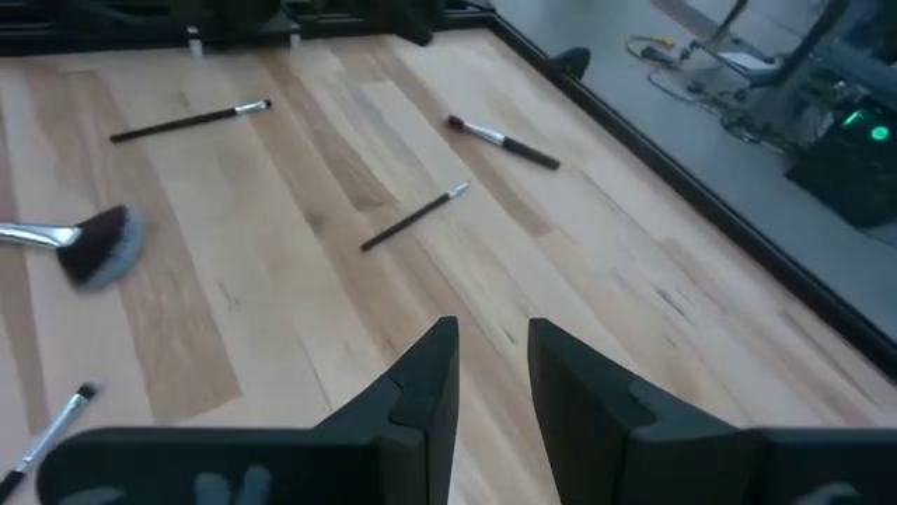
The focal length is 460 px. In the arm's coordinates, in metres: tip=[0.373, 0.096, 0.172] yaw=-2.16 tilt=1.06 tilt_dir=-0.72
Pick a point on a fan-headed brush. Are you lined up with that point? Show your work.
Fan-headed brush: pixel (91, 239)
Going straight down, the gripper lands at: (386, 501)
Gap right in the image ≈ -0.215 m
Gap up in the image ≈ 0.145 m
Image right, in the arm's axes = (cos(yaw), sin(yaw)) = (cos(-2.16), sin(-2.16)) = (-0.556, -0.831)
Image up, in the arm's axes = (-sin(yaw), cos(yaw)) = (0.831, -0.556)
Move = gap right × image right + gap up × image up = -0.215 × (-0.556, -0.831) + 0.145 × (0.831, -0.556) = (0.240, 0.098) m
New position = tip + move = (0.373, 0.096) + (0.240, 0.098) = (0.613, 0.194) m
Distance to move = √(0.240² + 0.098²) = 0.259 m
Lined up (within 0.02 m)? 0.259 ≥ 0.02, so no
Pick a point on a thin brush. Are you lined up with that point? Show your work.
Thin brush: pixel (189, 122)
Going straight down, the gripper lands at: (386, 501)
Gap right in the image ≈ -0.208 m
Gap up in the image ≈ 0.300 m
Image right, in the arm's axes = (cos(yaw), sin(yaw)) = (cos(-2.16), sin(-2.16)) = (-0.556, -0.831)
Image up, in the arm's axes = (-sin(yaw), cos(yaw)) = (0.831, -0.556)
Move = gap right × image right + gap up × image up = -0.208 × (-0.556, -0.831) + 0.300 × (0.831, -0.556) = (0.365, 0.006) m
New position = tip + move = (0.373, 0.096) + (0.365, 0.006) = (0.738, 0.102) m
Distance to move = √(0.365² + 0.006²) = 0.365 m
Lined up (within 0.02 m)? 0.365 ≥ 0.02, so no
